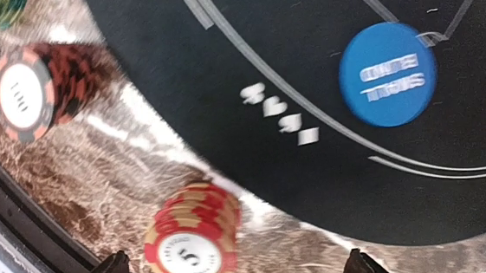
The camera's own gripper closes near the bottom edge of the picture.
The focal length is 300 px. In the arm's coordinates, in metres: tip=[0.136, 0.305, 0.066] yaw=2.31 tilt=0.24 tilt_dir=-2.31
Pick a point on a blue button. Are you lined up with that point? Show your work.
Blue button: pixel (386, 67)
Where the gripper would land: (240, 230)
Error right in the image ≈ 0.068 m
Error up in the image ≈ 0.068 m
Image right, in the arm's axes = (cos(yaw), sin(yaw)) = (cos(2.31), sin(2.31)) = (-0.674, 0.739)
Image up, in the arm's axes = (-sin(yaw), cos(yaw)) = (-0.739, -0.674)
Move = error right × image right + error up × image up = 0.068 × (-0.674, 0.739) + 0.068 × (-0.739, -0.674) = (-0.096, 0.004) m
New position = tip + move = (0.136, 0.305) + (-0.096, 0.004) = (0.040, 0.309) m
Length of the move = √((-0.096)² + 0.004²) = 0.096 m
Lined up (within 0.02 m)? 0.096 ≥ 0.02, so no
